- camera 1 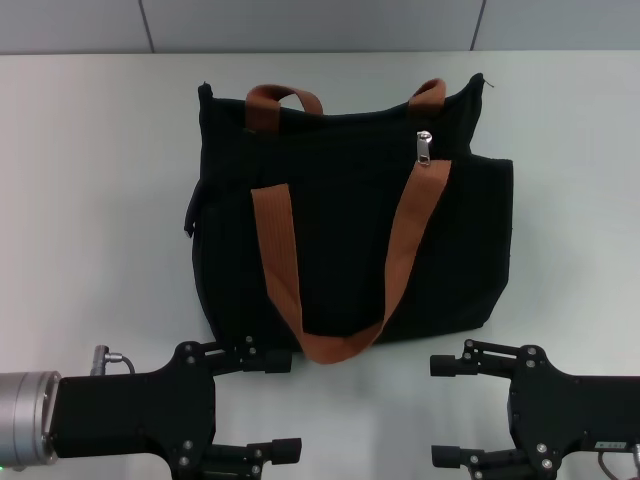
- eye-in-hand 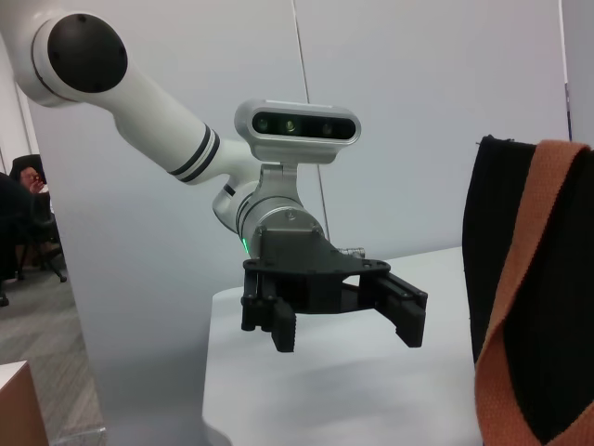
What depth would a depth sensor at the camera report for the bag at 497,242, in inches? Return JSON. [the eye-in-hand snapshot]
{"value_in": 11}
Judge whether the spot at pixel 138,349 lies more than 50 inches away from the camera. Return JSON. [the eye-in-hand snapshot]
{"value": false}
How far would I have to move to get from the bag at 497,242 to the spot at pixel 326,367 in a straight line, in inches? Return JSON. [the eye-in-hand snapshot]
{"value_in": 12}
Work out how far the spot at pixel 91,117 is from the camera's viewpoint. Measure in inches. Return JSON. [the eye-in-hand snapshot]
{"value_in": 30}
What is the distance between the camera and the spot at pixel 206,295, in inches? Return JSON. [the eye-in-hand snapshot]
{"value_in": 32}
